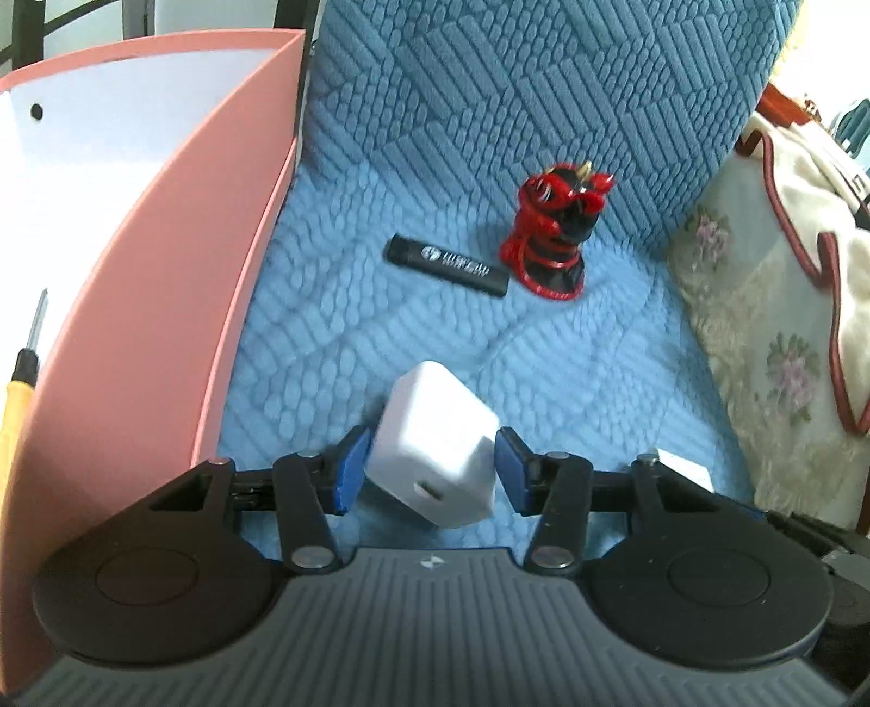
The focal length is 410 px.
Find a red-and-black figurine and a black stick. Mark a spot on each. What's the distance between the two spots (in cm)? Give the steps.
Red-and-black figurine: at (554, 239), depth ≈ 26.0 cm
Black stick: at (446, 265), depth ≈ 26.0 cm
Difference across the image ≈ 7.6 cm
Depth difference = 26.0 − 26.0 = 0.0 cm
Total distance = √(difference across the image² + depth difference²) = √(7.6² + 0.0²) = 7.6 cm
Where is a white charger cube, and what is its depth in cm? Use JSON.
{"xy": [435, 463], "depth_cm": 12.9}
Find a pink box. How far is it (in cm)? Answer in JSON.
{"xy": [180, 304], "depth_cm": 11.2}
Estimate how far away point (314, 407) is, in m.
0.189
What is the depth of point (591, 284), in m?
0.307
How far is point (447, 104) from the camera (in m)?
0.256
